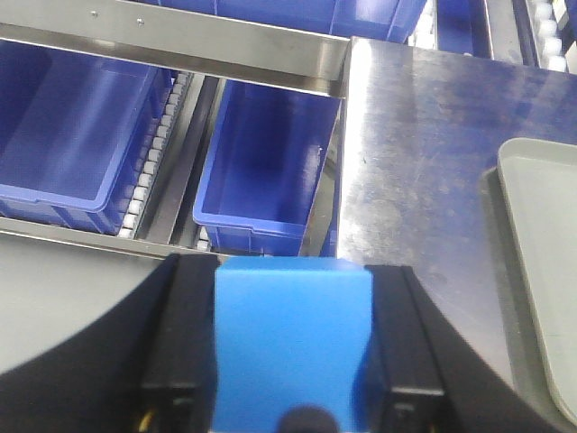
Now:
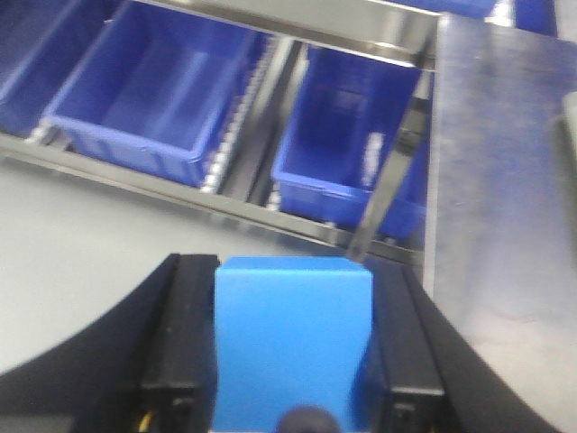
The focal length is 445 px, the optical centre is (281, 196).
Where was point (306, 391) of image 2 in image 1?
moved
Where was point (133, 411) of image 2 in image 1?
on the gripper
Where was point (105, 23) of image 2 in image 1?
out of view
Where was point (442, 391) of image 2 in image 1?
on the gripper
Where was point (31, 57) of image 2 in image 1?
out of view
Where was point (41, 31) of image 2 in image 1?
out of view
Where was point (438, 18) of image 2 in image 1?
[348, 43]
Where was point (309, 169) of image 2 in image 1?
[240, 197]
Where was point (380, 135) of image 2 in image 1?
[315, 150]
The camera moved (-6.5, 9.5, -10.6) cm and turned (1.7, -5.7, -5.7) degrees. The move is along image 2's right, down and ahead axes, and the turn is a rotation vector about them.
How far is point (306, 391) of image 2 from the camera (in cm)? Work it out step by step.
Same point in image 1: it moved, so can't triangulate
Depth by eye ≈ 9.8 cm
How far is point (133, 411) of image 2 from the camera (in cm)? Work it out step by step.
Same point in image 1: it moves with the camera, so can't triangulate
Depth by eye ≈ 7.5 cm
